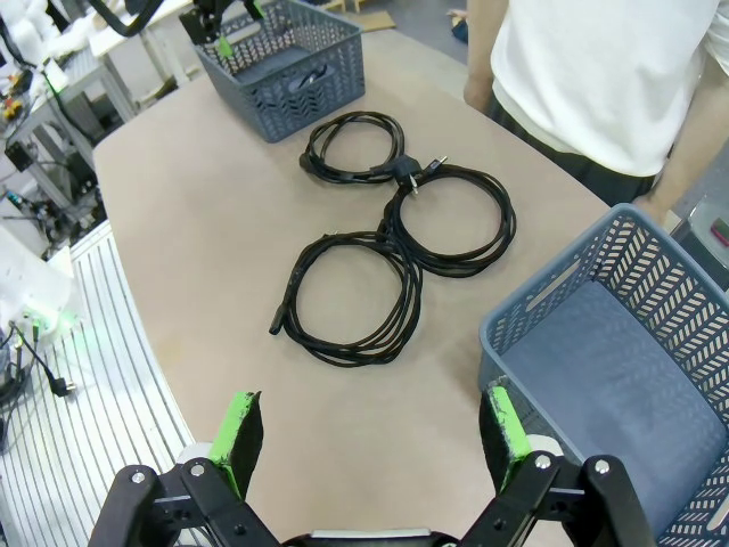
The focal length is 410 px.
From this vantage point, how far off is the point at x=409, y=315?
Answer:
45.6 cm
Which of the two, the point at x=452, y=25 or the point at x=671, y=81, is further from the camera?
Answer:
The point at x=452, y=25
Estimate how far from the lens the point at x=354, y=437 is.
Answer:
39.8 cm
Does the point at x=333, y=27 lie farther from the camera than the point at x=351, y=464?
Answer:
Yes
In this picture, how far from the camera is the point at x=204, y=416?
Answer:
42.9 cm
